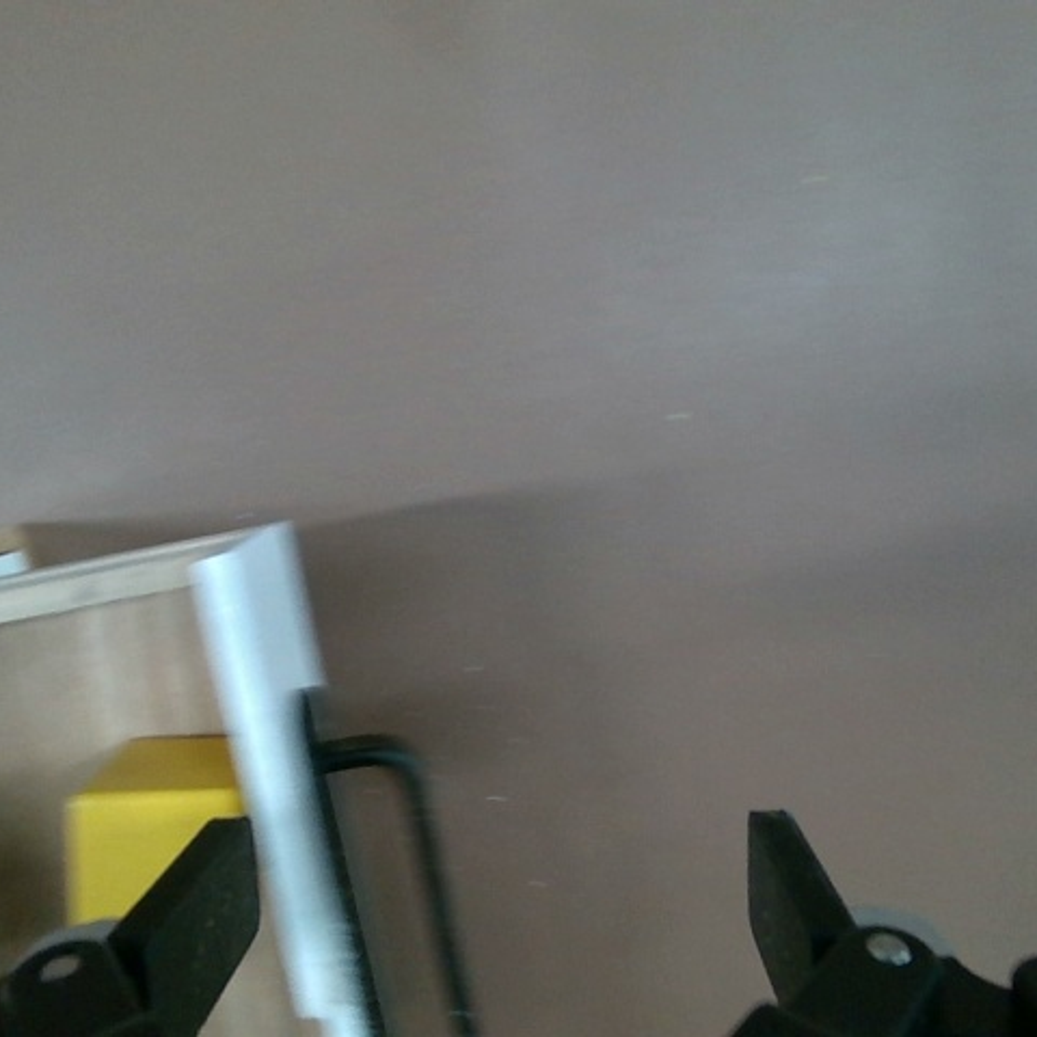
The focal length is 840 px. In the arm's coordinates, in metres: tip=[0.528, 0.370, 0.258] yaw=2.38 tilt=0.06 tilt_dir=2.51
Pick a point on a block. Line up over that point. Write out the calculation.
Block: at (139, 832)
Where the gripper would land: (500, 585)
Offset right in the image ≈ -0.129 m
Offset up in the image ≈ -0.062 m
Image right, in the arm's axes = (cos(yaw), sin(yaw)) = (cos(2.38), sin(2.38)) = (-0.724, 0.690)
Image up, in the arm's axes = (-sin(yaw), cos(yaw)) = (-0.690, -0.724)
Move = offset right × image right + offset up × image up = -0.129 × (-0.724, 0.690) + (-0.062) × (-0.690, -0.724) = (0.136, -0.044) m
New position = tip + move = (0.528, 0.370) + (0.136, -0.044) = (0.664, 0.326) m
Distance to move = √(0.136² + (-0.044)²) = 0.143 m
Lined up before the move (within 0.02 m)? 0.143 ≥ 0.02, so no
